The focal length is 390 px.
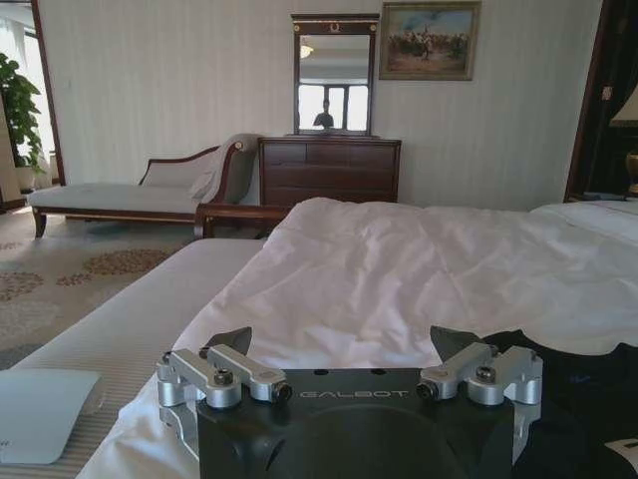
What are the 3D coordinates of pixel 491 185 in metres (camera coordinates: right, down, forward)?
(1.551, -0.540, 3.548)

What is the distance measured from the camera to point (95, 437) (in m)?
0.634

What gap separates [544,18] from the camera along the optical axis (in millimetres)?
3158

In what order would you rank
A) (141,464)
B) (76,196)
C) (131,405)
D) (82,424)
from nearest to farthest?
1. (141,464)
2. (131,405)
3. (82,424)
4. (76,196)

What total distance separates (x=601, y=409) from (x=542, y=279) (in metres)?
0.432

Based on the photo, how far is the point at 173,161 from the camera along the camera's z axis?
3.631m

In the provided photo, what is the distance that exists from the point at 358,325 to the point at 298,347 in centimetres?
13.2

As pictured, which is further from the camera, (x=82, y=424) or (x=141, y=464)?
(x=82, y=424)

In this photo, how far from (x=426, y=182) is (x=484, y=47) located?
119.7 cm

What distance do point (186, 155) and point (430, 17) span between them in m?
2.447

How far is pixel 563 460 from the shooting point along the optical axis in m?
0.381

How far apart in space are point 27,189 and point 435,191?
4725 millimetres

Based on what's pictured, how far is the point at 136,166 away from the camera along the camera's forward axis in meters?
3.766

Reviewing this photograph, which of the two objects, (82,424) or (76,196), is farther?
(76,196)

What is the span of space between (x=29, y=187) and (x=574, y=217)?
18.346 feet

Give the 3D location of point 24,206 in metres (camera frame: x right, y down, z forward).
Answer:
(-3.367, -0.439, 4.422)

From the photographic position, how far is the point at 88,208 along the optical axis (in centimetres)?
314.4

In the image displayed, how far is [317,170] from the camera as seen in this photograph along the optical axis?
3.184m

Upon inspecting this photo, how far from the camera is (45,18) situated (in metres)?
3.462

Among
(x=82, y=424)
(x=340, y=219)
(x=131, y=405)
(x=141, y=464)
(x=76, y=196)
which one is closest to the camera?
(x=141, y=464)

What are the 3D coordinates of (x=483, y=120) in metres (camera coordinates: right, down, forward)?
(1.422, -1.084, 3.406)

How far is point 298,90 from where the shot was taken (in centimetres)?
342.1

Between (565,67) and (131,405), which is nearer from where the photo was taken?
(131,405)
